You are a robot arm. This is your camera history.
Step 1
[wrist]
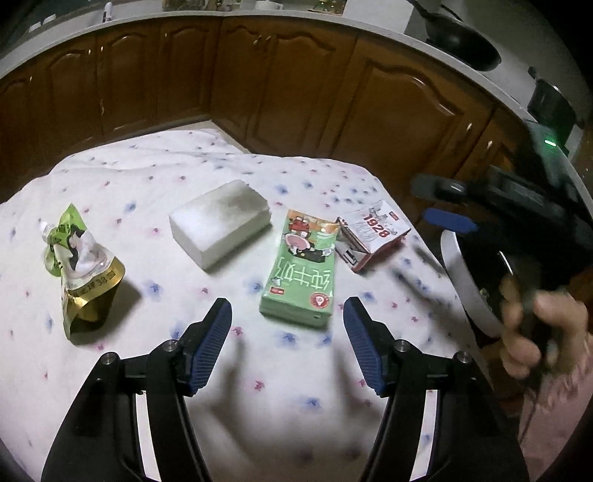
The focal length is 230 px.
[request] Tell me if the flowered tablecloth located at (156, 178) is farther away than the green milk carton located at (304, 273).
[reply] Yes.
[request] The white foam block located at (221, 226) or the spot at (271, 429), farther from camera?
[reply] The white foam block located at (221, 226).
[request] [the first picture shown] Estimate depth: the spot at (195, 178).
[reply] Around 23.3 cm.
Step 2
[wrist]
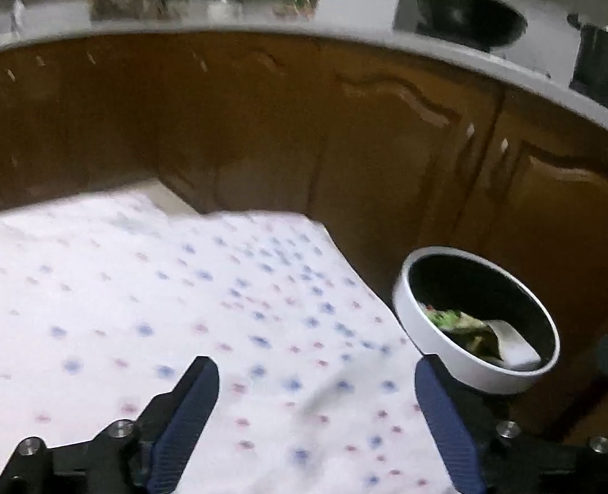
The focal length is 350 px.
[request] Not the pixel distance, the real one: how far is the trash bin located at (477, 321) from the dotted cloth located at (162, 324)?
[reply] Around 29.9 cm.
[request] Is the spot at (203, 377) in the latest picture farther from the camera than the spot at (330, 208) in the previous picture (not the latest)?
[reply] No.
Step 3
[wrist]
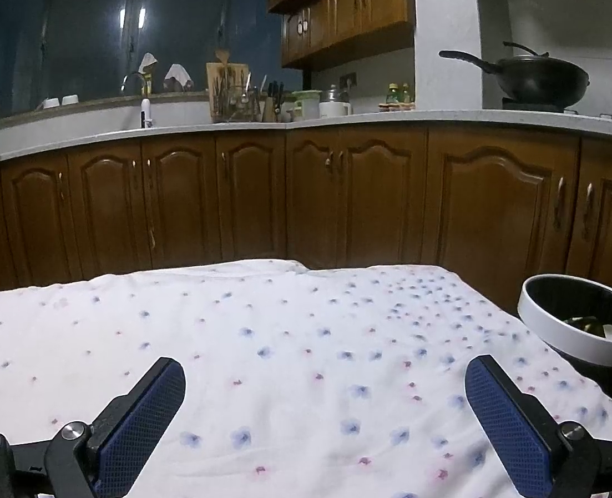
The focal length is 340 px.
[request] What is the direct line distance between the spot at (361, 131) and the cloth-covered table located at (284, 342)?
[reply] Around 99.7 cm.
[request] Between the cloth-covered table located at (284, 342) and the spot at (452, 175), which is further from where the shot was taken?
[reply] The spot at (452, 175).
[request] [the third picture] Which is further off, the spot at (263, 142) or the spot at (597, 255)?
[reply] The spot at (263, 142).
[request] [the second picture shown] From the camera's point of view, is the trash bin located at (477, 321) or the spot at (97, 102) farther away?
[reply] The spot at (97, 102).
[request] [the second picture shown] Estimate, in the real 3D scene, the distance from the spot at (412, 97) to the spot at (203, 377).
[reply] Around 69.7 cm.
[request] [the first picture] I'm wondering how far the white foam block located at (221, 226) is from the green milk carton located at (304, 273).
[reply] Around 7.2 cm.
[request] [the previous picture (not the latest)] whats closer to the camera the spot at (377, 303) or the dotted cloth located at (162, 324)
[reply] The dotted cloth located at (162, 324).
